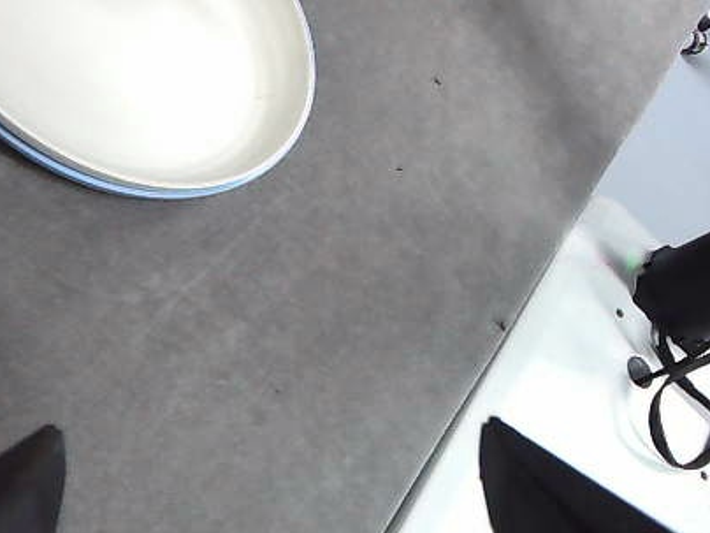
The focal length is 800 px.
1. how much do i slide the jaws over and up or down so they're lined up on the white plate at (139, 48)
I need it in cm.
left 7.0, up 2.6
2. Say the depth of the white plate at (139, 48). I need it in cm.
40.9
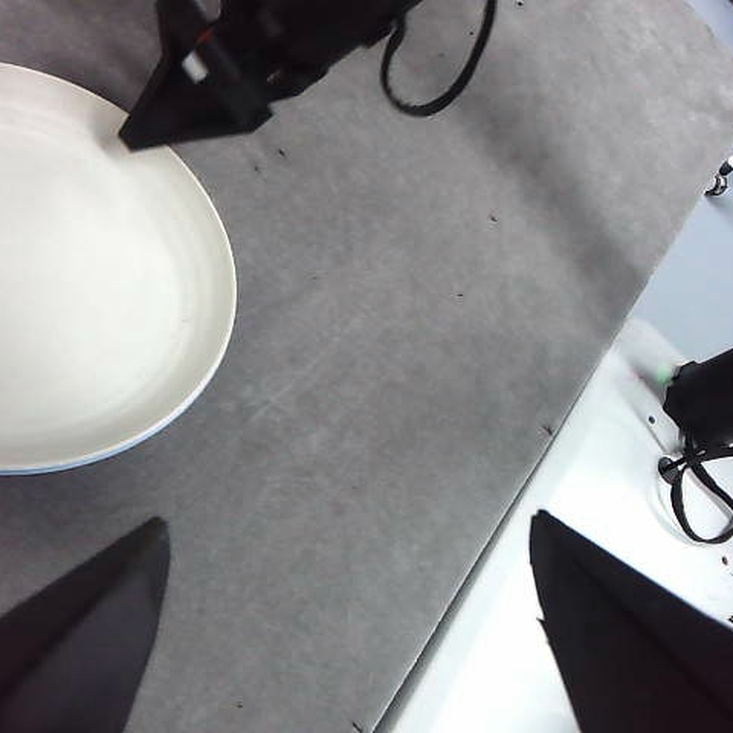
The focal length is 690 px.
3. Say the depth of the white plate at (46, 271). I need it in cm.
32.8
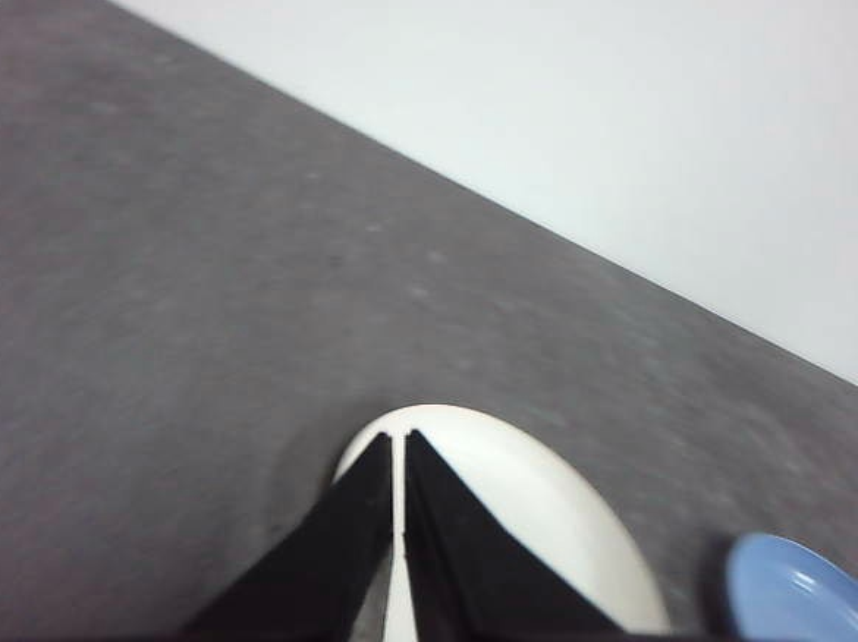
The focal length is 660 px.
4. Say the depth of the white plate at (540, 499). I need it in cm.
41.8
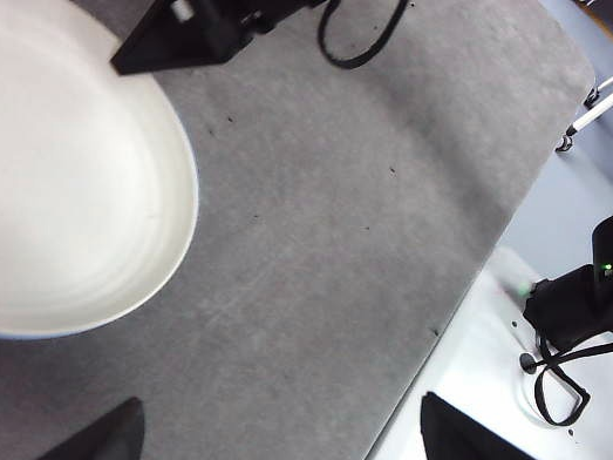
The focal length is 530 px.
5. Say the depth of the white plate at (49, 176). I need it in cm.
31.0
